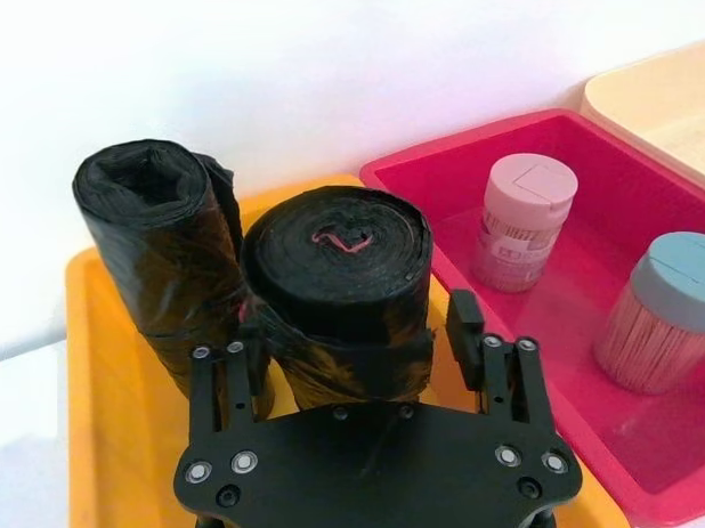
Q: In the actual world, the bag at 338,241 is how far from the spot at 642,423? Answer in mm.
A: 239mm
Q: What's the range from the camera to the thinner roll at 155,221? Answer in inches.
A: 5.1in
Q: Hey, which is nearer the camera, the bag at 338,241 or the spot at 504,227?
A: the bag at 338,241
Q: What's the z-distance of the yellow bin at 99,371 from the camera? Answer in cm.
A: 21.3cm
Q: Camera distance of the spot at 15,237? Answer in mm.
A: 224mm
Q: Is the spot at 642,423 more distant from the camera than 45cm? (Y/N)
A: N
